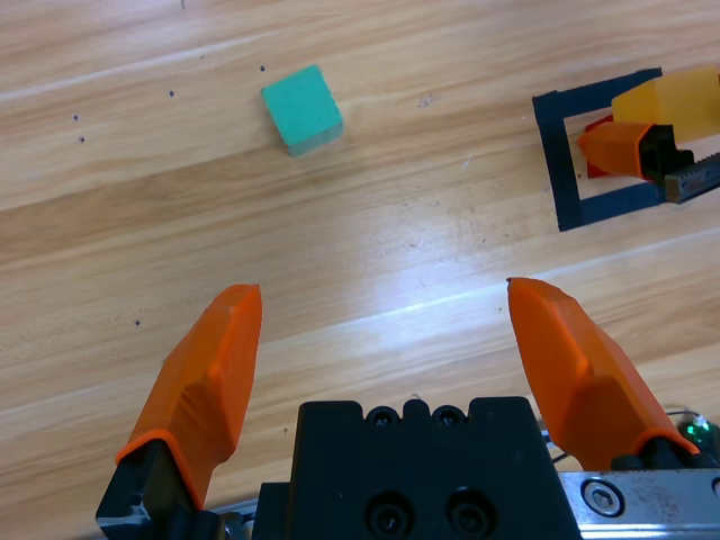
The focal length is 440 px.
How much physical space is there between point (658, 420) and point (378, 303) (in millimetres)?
253

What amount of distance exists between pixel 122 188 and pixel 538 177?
12.06 inches

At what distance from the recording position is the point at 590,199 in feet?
1.10

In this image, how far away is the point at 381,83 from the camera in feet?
1.05

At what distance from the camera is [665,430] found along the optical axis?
0.269ft

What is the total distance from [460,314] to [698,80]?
203mm

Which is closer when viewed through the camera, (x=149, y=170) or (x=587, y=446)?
(x=587, y=446)

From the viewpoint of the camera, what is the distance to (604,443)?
95 millimetres

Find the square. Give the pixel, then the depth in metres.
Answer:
[563, 169], 0.333 metres

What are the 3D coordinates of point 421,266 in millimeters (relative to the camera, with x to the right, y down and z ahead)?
(47, -6, 333)

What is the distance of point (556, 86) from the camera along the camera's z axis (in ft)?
1.07

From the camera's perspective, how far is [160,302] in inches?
12.76

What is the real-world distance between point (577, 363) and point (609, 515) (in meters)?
0.04

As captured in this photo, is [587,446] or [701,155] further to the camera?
[701,155]

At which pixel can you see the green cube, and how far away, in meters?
(302, 107), 0.279 meters

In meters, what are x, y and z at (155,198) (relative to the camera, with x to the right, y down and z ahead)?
(-0.147, -0.054, 0.318)

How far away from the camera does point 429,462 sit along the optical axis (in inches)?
2.75

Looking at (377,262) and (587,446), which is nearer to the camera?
(587,446)

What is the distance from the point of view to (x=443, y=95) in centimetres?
32.4
